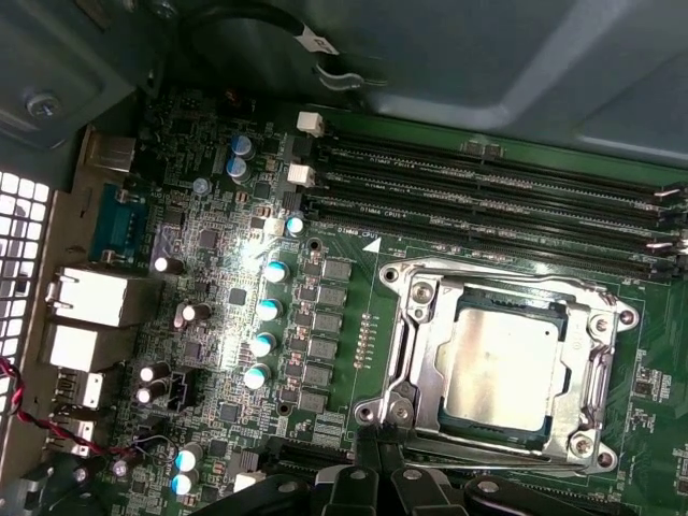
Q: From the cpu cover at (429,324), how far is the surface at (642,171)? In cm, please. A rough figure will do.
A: Straight line: 10 cm.
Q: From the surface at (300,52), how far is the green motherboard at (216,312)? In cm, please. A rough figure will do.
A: Straight line: 10 cm.
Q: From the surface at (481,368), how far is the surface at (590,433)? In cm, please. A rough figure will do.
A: Straight line: 5 cm.
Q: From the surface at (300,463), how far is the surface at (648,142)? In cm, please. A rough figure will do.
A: Straight line: 18 cm.
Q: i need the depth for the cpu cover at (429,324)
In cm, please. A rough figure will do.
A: About 16 cm from the camera.
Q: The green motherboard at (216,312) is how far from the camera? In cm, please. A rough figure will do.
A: I'd estimate 17 cm.
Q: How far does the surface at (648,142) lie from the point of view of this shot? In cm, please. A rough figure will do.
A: Roughly 16 cm from the viewpoint.
